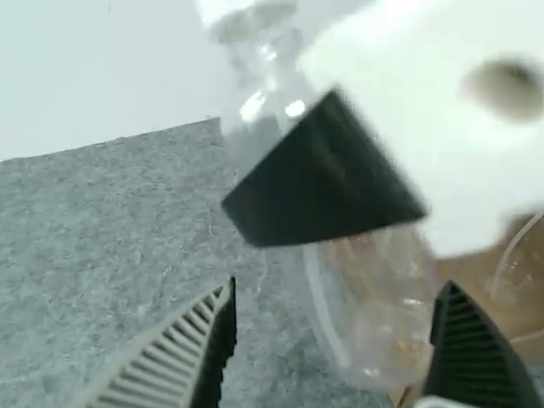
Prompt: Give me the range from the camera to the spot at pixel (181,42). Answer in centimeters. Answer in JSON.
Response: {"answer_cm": 41.1}

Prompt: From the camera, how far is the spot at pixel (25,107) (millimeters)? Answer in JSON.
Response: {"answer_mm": 409}

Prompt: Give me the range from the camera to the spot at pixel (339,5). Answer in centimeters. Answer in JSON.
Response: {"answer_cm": 43.1}

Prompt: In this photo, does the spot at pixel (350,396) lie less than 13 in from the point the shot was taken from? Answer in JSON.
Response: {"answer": true}

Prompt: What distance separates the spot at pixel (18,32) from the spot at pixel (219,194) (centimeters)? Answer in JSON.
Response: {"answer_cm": 21.9}

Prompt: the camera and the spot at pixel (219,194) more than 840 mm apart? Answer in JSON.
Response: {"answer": false}

